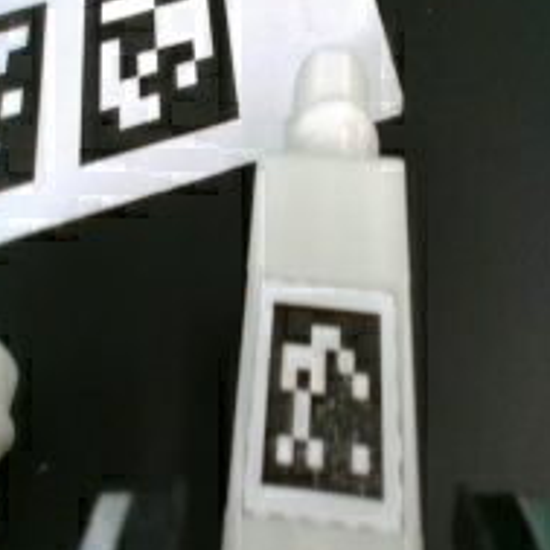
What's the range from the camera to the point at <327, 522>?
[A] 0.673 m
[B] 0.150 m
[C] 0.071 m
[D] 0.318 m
C
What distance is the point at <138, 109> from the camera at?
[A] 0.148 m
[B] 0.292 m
A
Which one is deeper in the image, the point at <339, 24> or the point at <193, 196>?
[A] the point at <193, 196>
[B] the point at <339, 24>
B
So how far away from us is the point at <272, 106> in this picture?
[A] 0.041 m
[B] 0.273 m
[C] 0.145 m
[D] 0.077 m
C
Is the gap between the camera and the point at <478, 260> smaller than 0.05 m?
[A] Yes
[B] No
B
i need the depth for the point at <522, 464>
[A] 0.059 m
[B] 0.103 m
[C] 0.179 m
B
